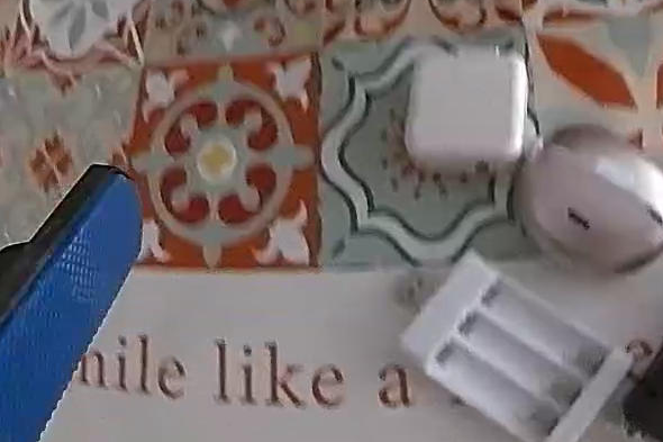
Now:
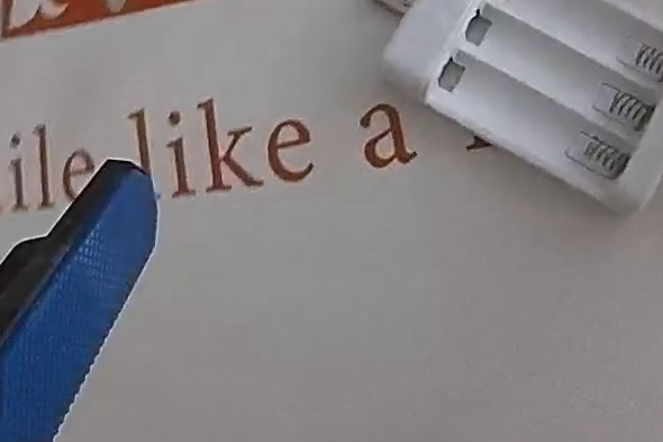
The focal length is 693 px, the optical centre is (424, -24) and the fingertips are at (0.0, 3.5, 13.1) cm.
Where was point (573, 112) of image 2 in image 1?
[524, 390]
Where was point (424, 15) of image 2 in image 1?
[430, 317]
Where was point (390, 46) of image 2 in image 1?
[405, 333]
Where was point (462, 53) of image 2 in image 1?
[454, 341]
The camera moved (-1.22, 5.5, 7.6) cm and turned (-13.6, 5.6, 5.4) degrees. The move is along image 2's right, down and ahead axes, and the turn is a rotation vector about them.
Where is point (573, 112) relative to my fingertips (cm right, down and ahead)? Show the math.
In image 1: (524, 390)
Lens distortion: too large to triangulate
Depth ≈ 16.9 cm
Right of the camera ≈ 3.8 cm
Down from the camera ≈ 3.4 cm
From the fingertips = (right, down, depth) − fingertips = (3.8, 3.4, 16.9) − (0.0, 3.5, 13.1) = (3.8, -0.1, 3.8) cm
Between the fingers? no
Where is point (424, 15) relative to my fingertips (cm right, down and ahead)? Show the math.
In image 1: (430, 317)
Lens distortion: too large to triangulate
Depth ≈ 16.9 cm
Right of the camera = (x − centre x) × depth ÷ focal length = (424 − 424) × 16.9 ÷ 693 = 0.0 cm
Down from the camera = (y − centre y) × depth ÷ focal length = (15 − (-24)) × 16.9 ÷ 693 = 1.0 cm
From the fingertips = (right, down, depth) − fingertips = (0.0, 1.0, 16.9) − (0.0, 3.5, 13.1) = (0.0, -2.5, 3.8) cm
Between the fingers? no
